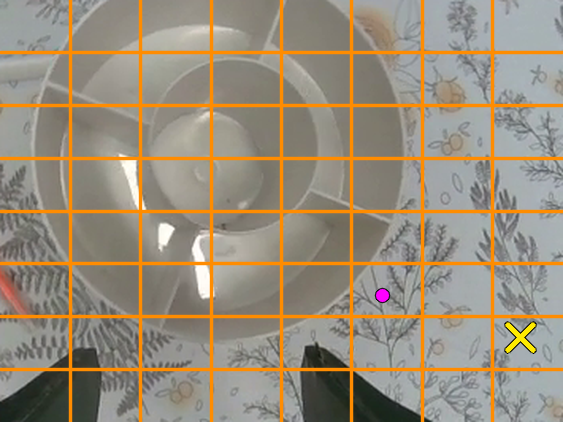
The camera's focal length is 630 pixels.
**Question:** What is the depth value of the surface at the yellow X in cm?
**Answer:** around 38.0 cm

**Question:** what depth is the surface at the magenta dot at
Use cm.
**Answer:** around 36.1 cm

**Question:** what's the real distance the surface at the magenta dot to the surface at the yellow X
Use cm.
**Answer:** around 9.0 cm

